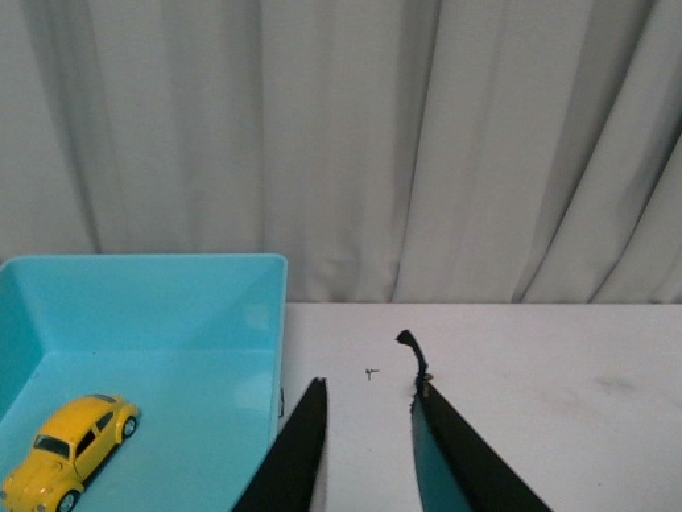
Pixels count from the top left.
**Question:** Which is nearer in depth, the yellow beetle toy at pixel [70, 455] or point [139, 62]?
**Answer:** The yellow beetle toy at pixel [70, 455].

